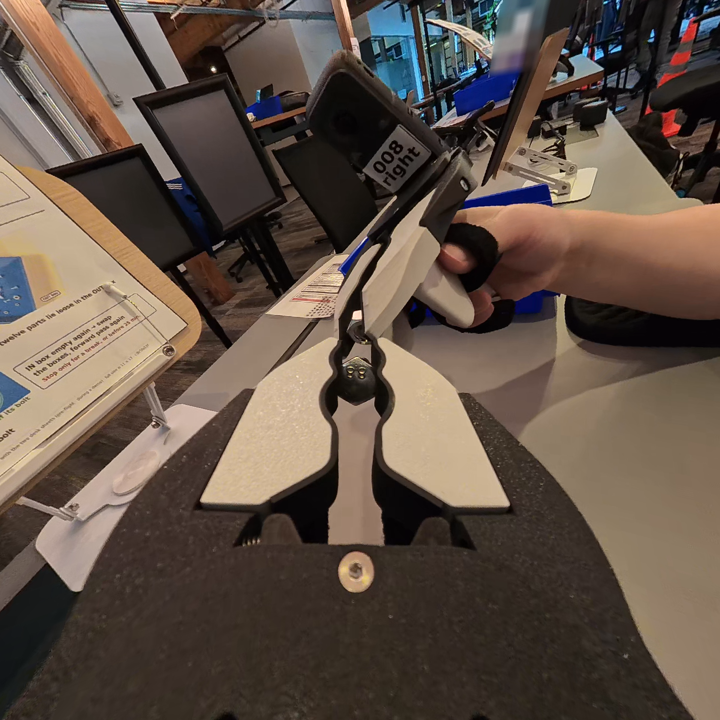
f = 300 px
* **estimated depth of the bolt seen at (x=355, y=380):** 4.4 inches
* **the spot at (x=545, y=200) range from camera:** 18.5 inches
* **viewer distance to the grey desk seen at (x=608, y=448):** 9.9 inches
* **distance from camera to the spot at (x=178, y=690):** 1.5 inches
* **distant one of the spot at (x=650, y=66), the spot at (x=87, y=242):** the spot at (x=650, y=66)
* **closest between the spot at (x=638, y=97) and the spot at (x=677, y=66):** the spot at (x=677, y=66)
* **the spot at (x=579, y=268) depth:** 9.3 inches
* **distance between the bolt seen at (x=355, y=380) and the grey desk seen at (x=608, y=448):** 10.2 inches
